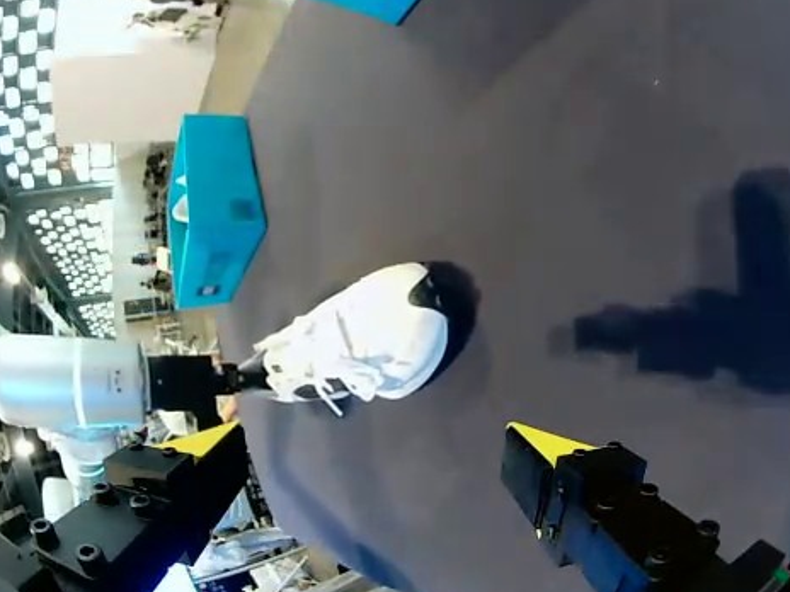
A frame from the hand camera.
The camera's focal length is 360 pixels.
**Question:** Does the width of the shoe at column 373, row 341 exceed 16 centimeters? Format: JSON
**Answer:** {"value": false}

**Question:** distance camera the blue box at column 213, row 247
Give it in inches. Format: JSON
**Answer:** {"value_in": 23.6}

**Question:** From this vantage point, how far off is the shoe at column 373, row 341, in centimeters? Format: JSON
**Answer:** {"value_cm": 27.1}

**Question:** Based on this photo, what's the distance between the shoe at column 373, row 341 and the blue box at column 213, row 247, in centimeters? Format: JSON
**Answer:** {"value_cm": 45.7}

